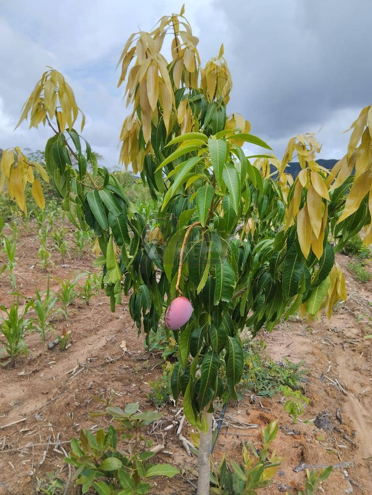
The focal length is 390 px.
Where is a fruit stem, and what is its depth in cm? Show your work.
Pixel: (182, 254)
Endpoints: (176, 289), (194, 222)
Size in pixels = √((194 - 176)² + (289 - 222)²) = 69 px
Actual size ≈ 18.9 cm
Depth = focal length × actual size / size in pixels = 390 × 18.9 / 69 = 106.8 cm
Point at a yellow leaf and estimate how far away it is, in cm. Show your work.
Pixel: (145, 111)
Endpoints: (143, 80), (147, 142)
Size in pixels = √((147 - 143)² + (142 - 80)²) = 62 px
Actual size ≈ 19.1 cm
Depth = focal length × actual size / size in pixels = 390 × 19.1 / 62 = 120.1 cm
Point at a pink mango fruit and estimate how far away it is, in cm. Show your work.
Pixel: (178, 313)
Endpoints: (169, 329), (186, 297)
Size in pixels = √((186 - 169)² + (329 - 297)²) = 36 px
Actual size ≈ 9.8 cm
Depth = focal length × actual size / size in pixels = 390 × 9.8 / 36 = 106.2 cm
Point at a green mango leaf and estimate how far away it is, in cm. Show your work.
Pixel: (234, 365)
Endpoints: (233, 397), (234, 338)
Size in pixels = √((234 - 233)² + (397 - 338)²) = 59 px
Actual size ≈ 19.7 cm
Depth = focal length × actual size / size in pixels = 390 × 19.7 / 59 = 130.2 cm
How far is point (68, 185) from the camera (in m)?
1.38
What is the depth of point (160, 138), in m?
1.39
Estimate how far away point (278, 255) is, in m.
1.26
